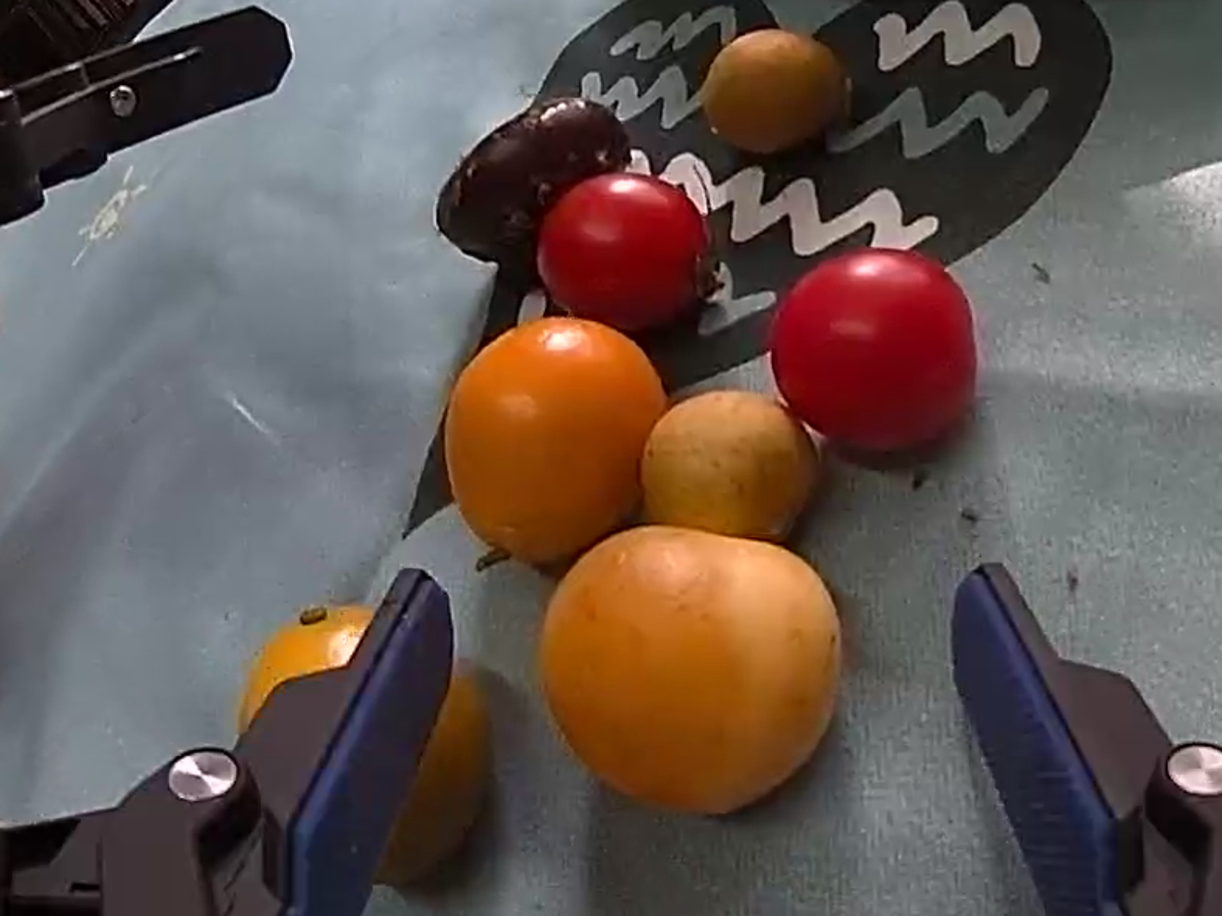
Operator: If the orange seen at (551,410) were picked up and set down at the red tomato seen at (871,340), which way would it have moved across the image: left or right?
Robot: right
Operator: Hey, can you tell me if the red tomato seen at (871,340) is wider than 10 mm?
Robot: Yes.
